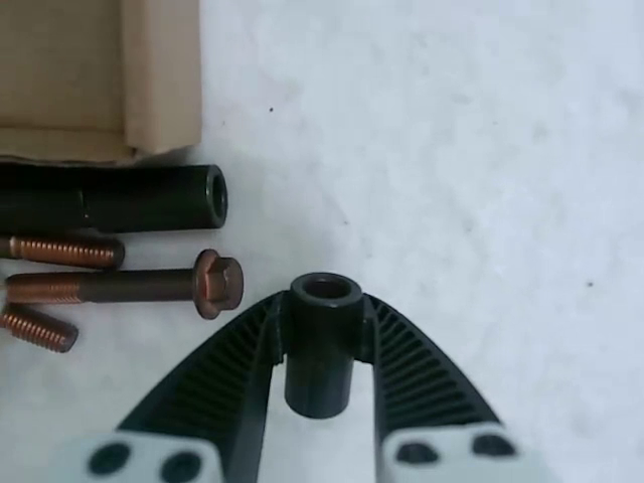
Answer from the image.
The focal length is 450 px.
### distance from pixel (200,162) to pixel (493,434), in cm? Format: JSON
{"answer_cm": 10.1}

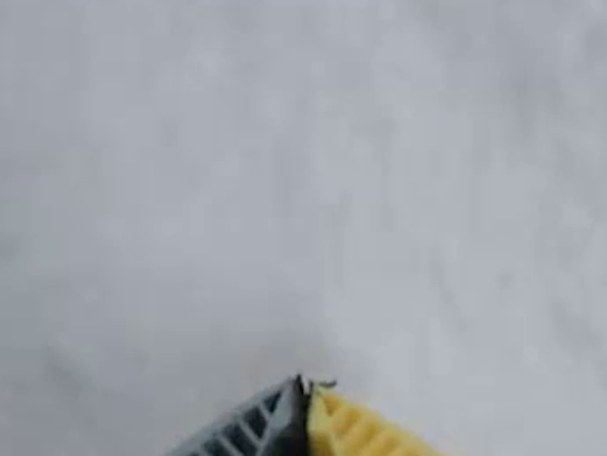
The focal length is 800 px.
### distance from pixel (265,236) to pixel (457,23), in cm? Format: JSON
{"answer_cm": 5.6}

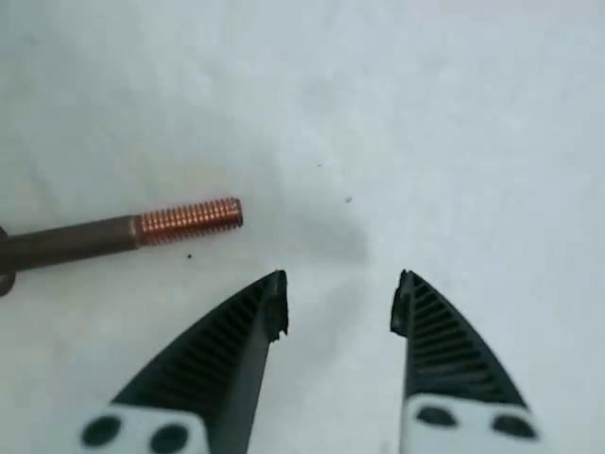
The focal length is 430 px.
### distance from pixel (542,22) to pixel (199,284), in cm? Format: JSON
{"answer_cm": 15.0}

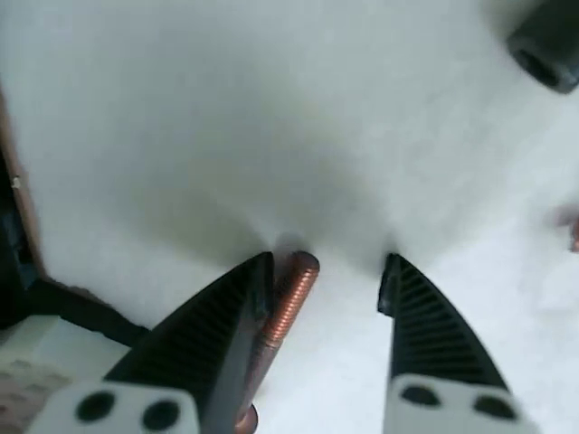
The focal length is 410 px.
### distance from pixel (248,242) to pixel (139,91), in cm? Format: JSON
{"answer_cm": 4.9}

